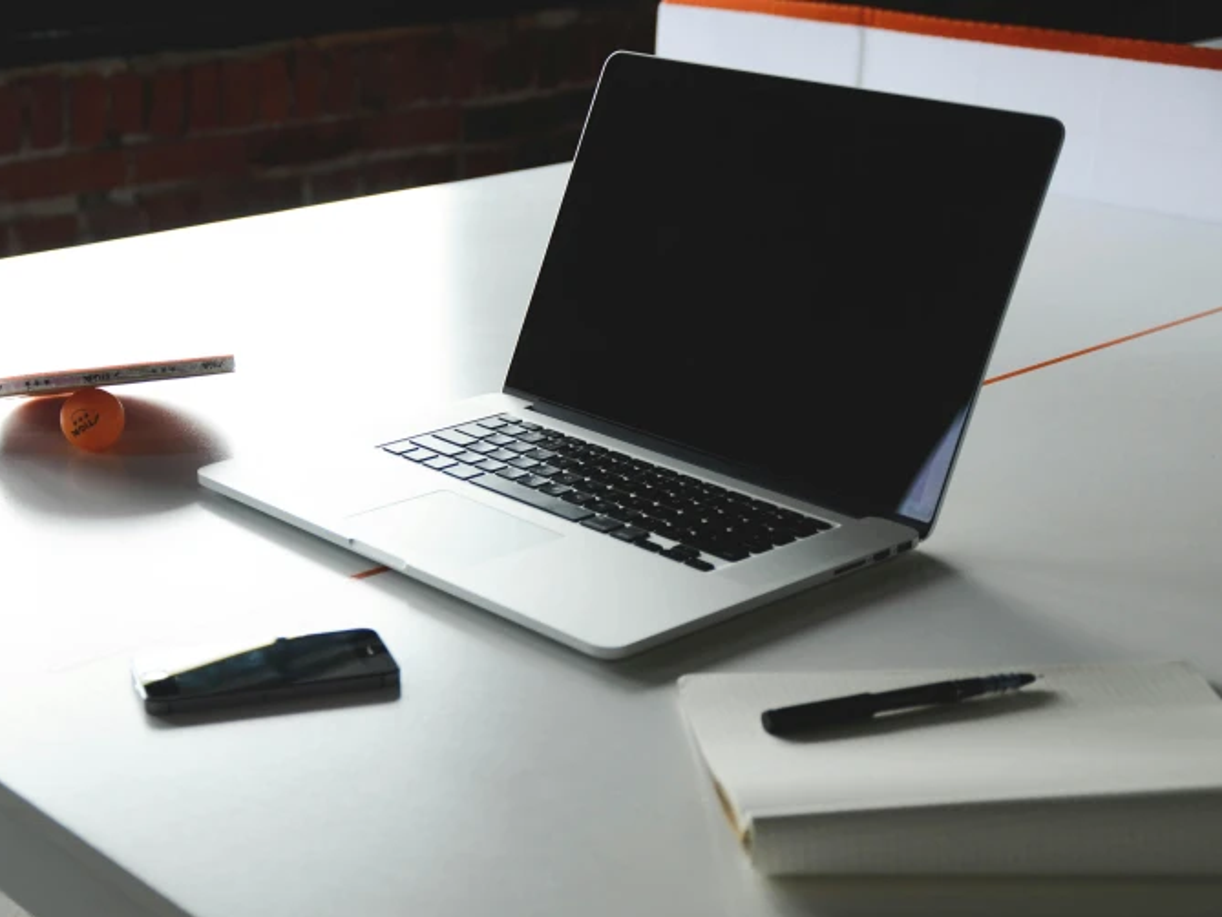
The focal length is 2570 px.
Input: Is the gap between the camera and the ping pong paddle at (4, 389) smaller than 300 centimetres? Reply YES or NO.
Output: YES
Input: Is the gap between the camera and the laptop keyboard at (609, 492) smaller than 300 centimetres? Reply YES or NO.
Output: YES
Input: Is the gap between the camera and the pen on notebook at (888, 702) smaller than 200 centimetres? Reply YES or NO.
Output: YES
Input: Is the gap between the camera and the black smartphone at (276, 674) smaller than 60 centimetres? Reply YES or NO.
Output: NO
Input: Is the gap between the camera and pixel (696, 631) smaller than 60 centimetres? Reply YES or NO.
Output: NO
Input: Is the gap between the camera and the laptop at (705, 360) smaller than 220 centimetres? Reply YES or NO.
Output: YES
